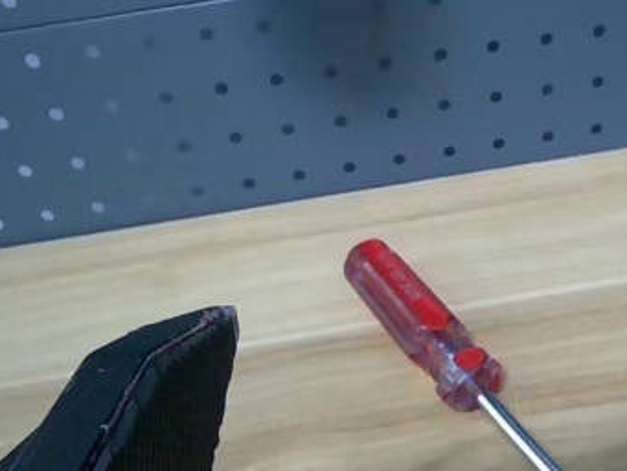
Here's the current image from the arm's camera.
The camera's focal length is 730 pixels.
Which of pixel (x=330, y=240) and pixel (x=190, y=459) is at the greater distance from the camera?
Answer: Pixel (x=330, y=240)
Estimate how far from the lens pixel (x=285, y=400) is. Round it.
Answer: 10 inches
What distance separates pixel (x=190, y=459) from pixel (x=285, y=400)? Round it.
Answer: 7 inches
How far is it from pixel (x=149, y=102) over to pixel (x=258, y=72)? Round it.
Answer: 2 inches
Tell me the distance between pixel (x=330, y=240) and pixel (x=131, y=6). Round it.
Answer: 5 inches
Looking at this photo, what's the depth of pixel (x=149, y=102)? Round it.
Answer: 14 inches
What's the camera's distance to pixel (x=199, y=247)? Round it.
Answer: 14 inches
